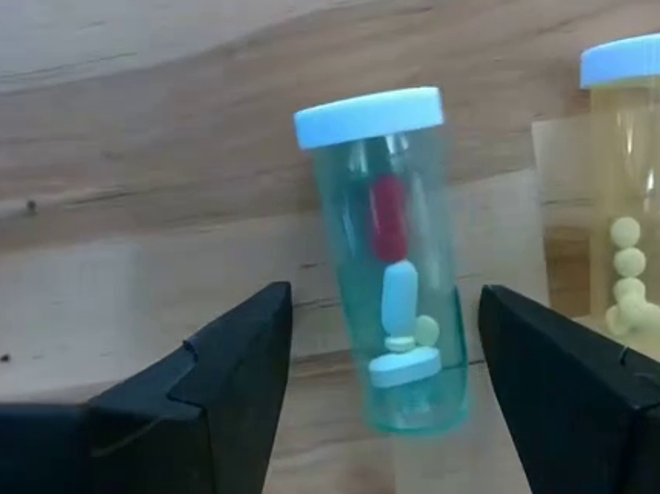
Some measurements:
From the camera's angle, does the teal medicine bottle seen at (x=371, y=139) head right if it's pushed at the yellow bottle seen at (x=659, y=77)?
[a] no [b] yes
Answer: b
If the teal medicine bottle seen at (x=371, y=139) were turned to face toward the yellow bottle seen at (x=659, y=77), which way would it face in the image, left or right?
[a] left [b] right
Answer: b
